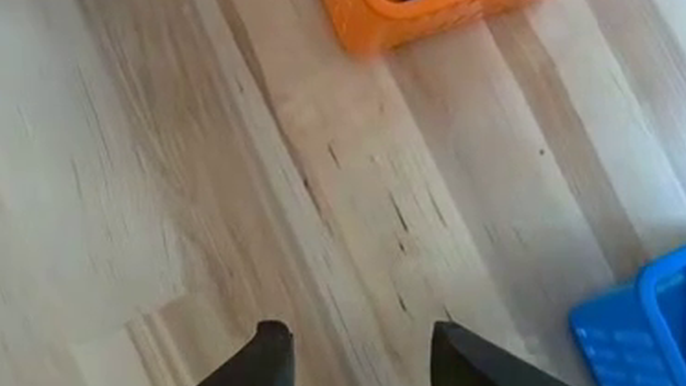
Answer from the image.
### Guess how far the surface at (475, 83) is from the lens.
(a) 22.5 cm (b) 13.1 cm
(a)

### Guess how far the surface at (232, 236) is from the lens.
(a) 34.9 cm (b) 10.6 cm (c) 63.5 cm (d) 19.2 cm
(d)

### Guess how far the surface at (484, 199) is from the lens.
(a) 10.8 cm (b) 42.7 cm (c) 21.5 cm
(c)

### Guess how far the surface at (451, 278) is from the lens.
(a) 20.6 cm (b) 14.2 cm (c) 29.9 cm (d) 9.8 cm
(a)

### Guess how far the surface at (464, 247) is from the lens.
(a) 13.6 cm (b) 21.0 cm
(b)

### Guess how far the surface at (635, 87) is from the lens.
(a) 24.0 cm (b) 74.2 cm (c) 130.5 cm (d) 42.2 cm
(a)

